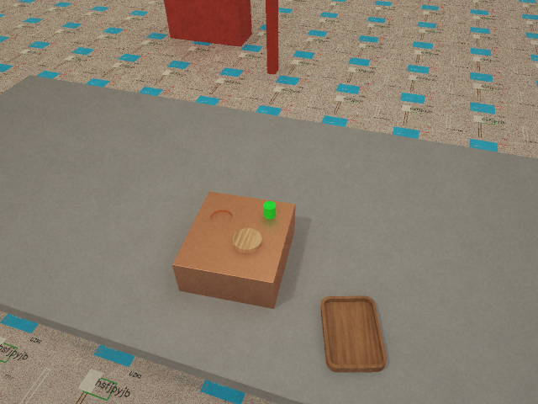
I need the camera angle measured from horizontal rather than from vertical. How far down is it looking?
approximately 43 deg
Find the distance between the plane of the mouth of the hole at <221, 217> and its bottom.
approximately 0.5cm
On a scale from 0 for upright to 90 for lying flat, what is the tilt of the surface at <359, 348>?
approximately 90 deg
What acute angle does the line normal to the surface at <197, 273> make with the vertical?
approximately 89 deg
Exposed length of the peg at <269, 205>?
approximately 2.1cm
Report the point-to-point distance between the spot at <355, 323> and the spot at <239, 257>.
approximately 18.8cm
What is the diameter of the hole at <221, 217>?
approximately 3.5cm
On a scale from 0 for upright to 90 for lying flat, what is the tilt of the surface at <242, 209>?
approximately 90 deg
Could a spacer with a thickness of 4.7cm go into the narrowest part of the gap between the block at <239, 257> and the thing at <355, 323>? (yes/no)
yes
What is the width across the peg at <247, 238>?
approximately 4.3cm
